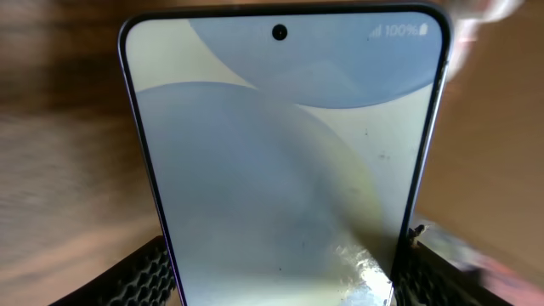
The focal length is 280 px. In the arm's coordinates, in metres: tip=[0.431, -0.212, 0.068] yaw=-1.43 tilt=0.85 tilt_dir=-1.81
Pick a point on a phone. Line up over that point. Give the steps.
Phone: at (284, 92)
Going straight down, the gripper lands at: (269, 251)
Offset right in the image ~ 0.010 m
Offset up in the image ~ 0.056 m
Image right, in the arm's axes = (cos(yaw), sin(yaw)) = (cos(-1.43), sin(-1.43)) = (0.140, -0.990)
Image up, in the arm's axes = (-sin(yaw), cos(yaw)) = (0.990, 0.140)
Move = offset right * image right + offset up * image up = 0.010 * (0.140, -0.990) + 0.056 * (0.990, 0.140) = (0.057, -0.002) m
New position = tip + move = (0.431, -0.212) + (0.057, -0.002) = (0.488, -0.214) m
Length of the move = sqrt(0.057**2 + (-0.002)**2) = 0.057 m
Lined up already (within 0.02 m)? 0.057 >= 0.02, so no
